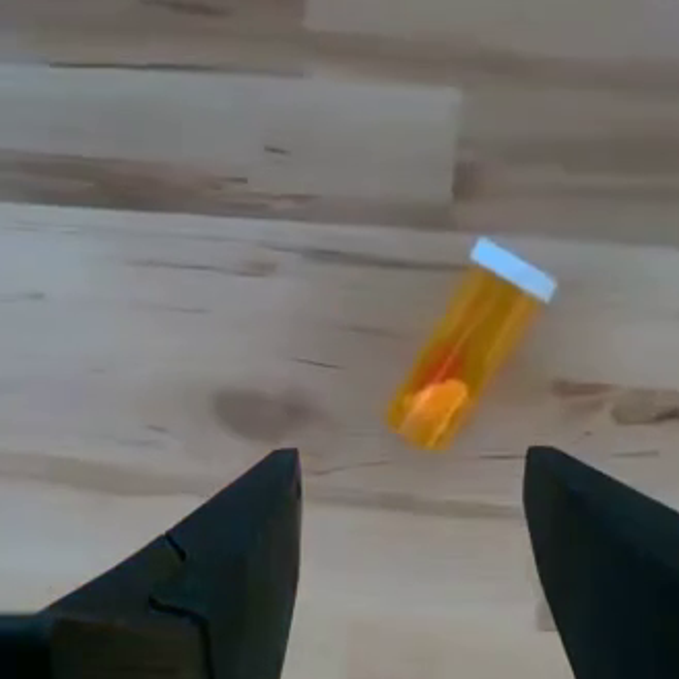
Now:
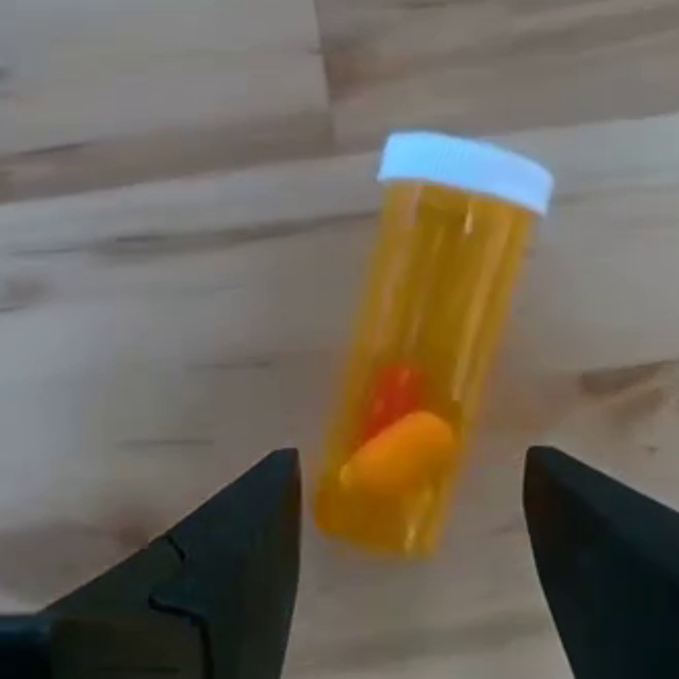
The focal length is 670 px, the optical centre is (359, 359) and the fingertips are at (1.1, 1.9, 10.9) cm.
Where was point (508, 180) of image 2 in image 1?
[532, 283]
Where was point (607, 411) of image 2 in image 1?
[565, 405]
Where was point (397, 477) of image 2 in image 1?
[433, 411]
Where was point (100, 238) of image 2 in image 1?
[308, 248]
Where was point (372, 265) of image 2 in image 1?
[452, 296]
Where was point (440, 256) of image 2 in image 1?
[485, 312]
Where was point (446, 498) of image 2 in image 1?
[455, 429]
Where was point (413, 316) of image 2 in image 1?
[464, 334]
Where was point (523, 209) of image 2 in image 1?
[535, 300]
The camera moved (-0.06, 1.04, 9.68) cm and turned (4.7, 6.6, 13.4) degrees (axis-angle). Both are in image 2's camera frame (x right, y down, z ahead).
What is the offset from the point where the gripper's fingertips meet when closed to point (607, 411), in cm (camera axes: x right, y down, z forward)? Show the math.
Same point in image 1: (565, 405)
Lens distortion: small
With the camera's turn undone = (565, 405) rotated by (-4.7, -6.6, -13.4) degrees = (496, 419)
Disparity in x = 496 - 607 = -111 px
Pixels from centre = 496 - 359 = 137 px
Depth = (focal length × move right - pixels from centre × move ahead) / disparity = (670 × (-0.06) - 137 × 9.68) / (-111) = (-40.2 - 1326.16) / (-111) = -1366.36 / (-111) = 12.3 cm
Right of the camera = (x - centre x) × depth / focal length = (607 - 359) × 12.3 / 670 = 4.6 cm
Down from the camera = (y - centre y) × depth / focal length = (411 - 359) × 12.3 / 670 = 1.0 cm
From the fingertips = (right, down, depth) - fingertips = (4.6, 1.0, 12.3) - (1.1, 1.9, 10.9) = (3.5, -0.9, 1.4) cm
Would the fingertips close on that exact spot? no
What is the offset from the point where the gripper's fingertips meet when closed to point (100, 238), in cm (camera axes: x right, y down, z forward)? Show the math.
Same point in image 1: (308, 248)
Lens distortion: small
With the camera's turn undone = (308, 248) rotated by (-4.7, -6.6, -13.4) degrees = (213, 326)
Disparity in x = 213 - 100 = 113 px
Pixels from centre = 213 - 359 = -146 px
Depth = (focal length × move right - pixels from centre × move ahead) / disparity = (670 × (-0.06) - (-146) × 9.68) / 113 = (-40.2 - (-1413.28)) / 113 = 1373.08 / 113 = 12.2 cm
Right of the camera = (x - centre x) × depth / focal length = (100 - 359) × 12.2 / 670 = -4.7 cm
Down from the camera = (y - centre y) × depth / focal length = (238 - 359) × 12.2 / 670 = -2.2 cm
From the fingertips = (right, down, depth) - fingertips = (-4.7, -2.2, 12.2) - (1.1, 1.9, 10.9) = (-5.8, -4.1, 1.3) cm
Would the fingertips close on that exact spot? no
